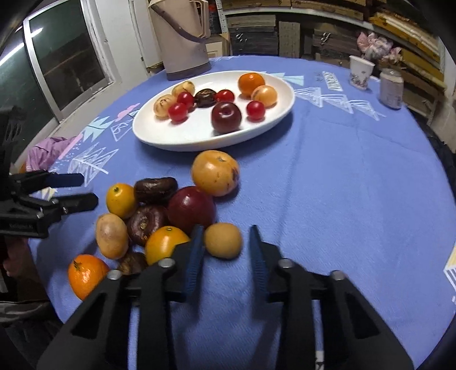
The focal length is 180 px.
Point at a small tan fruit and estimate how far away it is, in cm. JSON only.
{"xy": [223, 241], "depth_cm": 11.7}
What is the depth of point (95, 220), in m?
0.17
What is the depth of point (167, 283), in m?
0.07
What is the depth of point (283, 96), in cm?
23.3
